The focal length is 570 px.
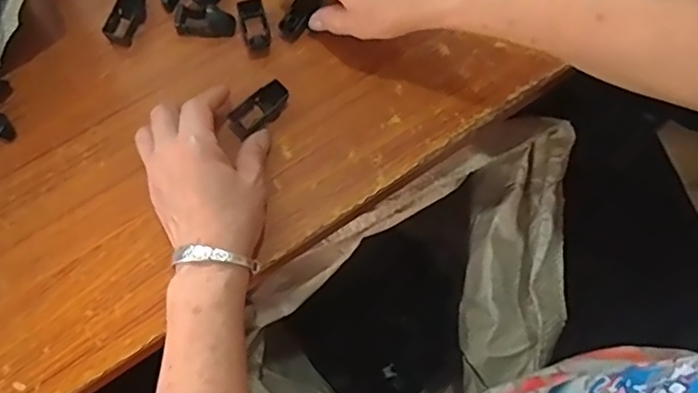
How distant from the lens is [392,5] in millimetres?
402

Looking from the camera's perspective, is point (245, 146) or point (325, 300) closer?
point (245, 146)

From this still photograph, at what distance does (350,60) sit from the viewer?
48.3cm

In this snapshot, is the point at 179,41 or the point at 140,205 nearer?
the point at 140,205

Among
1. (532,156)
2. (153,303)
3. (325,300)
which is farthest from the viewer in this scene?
(325,300)

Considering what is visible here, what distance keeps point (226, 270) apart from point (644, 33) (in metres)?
0.289

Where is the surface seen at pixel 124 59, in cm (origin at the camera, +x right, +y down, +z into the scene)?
(-19.8, -12.1, 48.6)

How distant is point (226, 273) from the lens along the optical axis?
36.8cm

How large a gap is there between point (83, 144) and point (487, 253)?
40.0 centimetres

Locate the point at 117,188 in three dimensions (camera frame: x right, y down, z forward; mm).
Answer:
(-185, -6, 447)

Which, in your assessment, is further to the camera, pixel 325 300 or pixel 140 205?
pixel 325 300

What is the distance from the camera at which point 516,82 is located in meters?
0.479

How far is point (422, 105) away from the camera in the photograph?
18.55 inches

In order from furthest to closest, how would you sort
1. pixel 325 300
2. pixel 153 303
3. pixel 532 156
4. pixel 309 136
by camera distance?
pixel 325 300 > pixel 532 156 > pixel 309 136 > pixel 153 303

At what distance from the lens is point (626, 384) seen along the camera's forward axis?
1.204 feet

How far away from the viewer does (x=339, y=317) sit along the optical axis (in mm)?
907

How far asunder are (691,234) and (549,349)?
0.582 feet

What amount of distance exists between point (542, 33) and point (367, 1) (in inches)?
4.77

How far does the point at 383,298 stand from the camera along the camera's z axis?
3.136 feet

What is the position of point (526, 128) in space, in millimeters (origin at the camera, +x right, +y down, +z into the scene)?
(168, -66, 559)

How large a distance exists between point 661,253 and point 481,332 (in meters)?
0.182

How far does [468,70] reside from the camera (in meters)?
0.483

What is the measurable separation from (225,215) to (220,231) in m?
0.011
